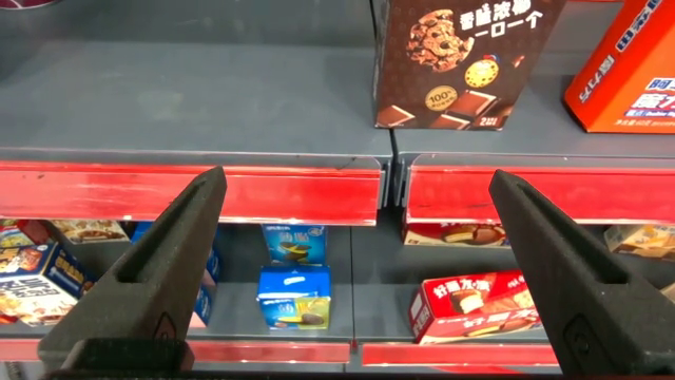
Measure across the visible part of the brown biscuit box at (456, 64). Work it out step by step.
Physical size ≈ 9.3 cm
Edge pixels: (375, 64), (534, 64)
Size in the image = 534 − 375 = 159 px
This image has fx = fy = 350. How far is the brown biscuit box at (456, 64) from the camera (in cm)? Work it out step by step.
Depth = focal length × physical size ÷ size in the image = 350 × 9.3 ÷ 159 = 20.5 cm
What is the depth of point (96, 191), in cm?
22.7
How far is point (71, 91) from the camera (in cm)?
27.0
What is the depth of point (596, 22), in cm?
34.6
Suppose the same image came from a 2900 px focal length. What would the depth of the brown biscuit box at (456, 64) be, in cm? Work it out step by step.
Depth = focal length × physical size ÷ size in the image = 2900 × 9.3 ÷ 159 = 169.6 cm
